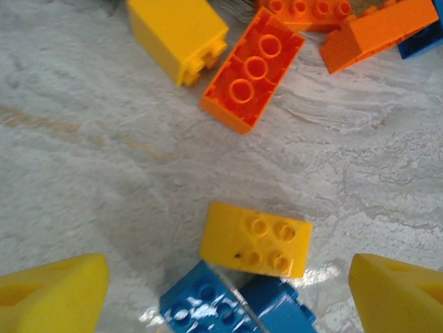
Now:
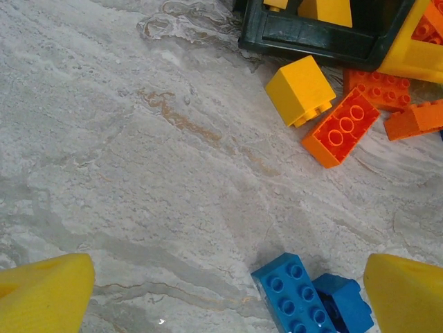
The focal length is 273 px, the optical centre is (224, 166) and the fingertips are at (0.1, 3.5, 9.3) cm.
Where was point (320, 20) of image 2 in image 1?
out of view
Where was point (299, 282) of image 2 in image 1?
[215, 304]
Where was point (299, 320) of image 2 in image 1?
out of view
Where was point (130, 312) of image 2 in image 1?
out of view
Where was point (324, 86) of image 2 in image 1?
[204, 16]
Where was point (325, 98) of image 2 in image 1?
[211, 36]
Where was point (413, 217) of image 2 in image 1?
[370, 170]
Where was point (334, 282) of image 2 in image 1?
[266, 289]
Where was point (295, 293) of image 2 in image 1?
[213, 318]
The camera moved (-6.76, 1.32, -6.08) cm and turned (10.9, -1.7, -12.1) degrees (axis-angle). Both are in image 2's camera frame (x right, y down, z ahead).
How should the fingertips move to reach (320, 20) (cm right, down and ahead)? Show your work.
Same point in image 1: out of view, so can't triangulate
Estimated depth: about 20.2 cm
Right of the camera: about 7.2 cm
Down from the camera: about -11.0 cm
Offset = (right, down, depth) - fingertips = (7.2, -11.0, 20.2) - (0.1, 3.5, 9.3) = (7.1, -14.5, 10.9) cm
Between the fingers? no
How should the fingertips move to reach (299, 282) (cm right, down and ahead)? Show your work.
Same point in image 1: (215, 304)
Lens distortion: small
Without the rotation = (215, 304) rotated by (-10.9, 1.7, 12.1) degrees = (184, 371)
Parallax in x = 184 - 299 = -115 px
Pixels from centre = 184 - 224 = -40 px
Depth = (focal length * move right - pixels from centre * move ahead) / parallax = (273 * (-6.76) - (-40) * (-6.08)) / (-115) = (-1845.48 - 243.2) / (-115) = -2088.68 / (-115) = 18.2 cm
Right of the camera = (x - centre x) * depth / focal length = (299 - 224) * 18.2 / 273 = 5.0 cm
Down from the camera = (y - centre y) * depth / focal length = (282 - 166) * 18.2 / 273 = 7.7 cm
Offset = (right, down, depth) - fingertips = (5.0, 7.7, 18.2) - (0.1, 3.5, 9.3) = (4.9, 4.2, 8.9) cm
Between the fingers? no
